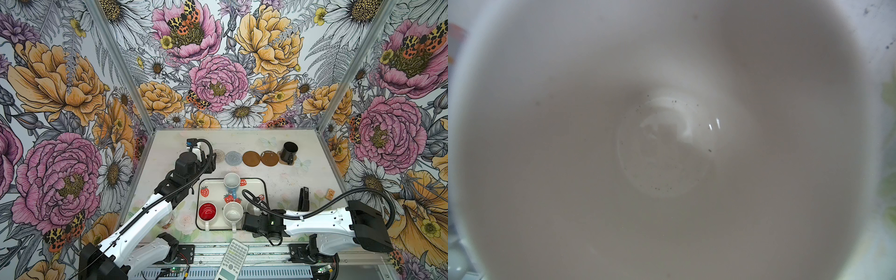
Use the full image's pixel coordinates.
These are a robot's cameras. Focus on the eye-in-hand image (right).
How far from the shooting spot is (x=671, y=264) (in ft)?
0.240

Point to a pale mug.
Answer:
[666,145]

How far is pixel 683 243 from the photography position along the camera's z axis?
0.367ft
